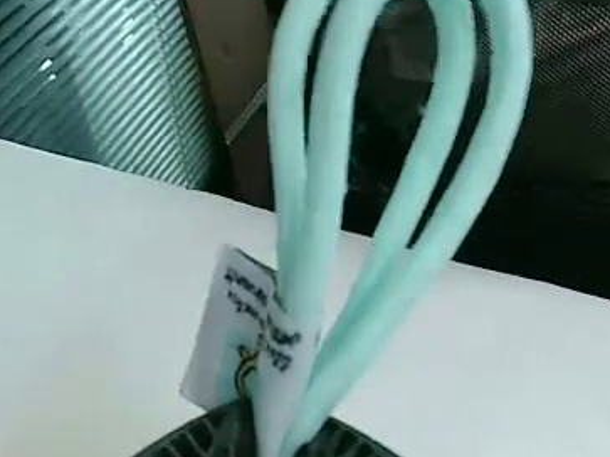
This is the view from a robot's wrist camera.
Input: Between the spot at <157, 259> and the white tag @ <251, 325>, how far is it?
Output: 38.5 centimetres
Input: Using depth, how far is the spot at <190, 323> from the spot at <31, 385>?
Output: 10.1 centimetres
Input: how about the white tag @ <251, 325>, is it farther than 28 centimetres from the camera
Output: no
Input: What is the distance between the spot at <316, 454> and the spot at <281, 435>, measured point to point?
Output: 0.8 centimetres
